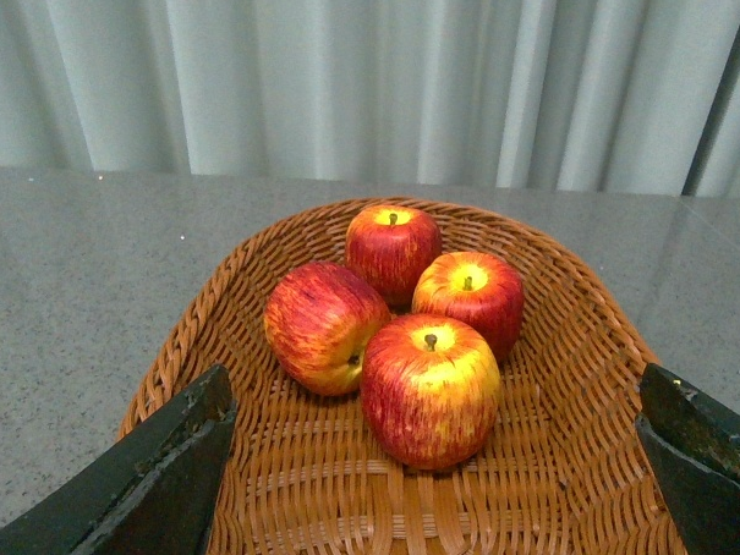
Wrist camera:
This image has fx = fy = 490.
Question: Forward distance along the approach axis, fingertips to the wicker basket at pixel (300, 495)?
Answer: approximately 7.2 centimeters

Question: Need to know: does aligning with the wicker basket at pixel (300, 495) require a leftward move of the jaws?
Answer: yes

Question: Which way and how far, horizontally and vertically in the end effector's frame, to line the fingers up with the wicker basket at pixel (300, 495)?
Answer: 4.9 centimeters left, then 14.3 centimeters down

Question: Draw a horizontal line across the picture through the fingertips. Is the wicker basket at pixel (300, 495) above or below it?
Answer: below

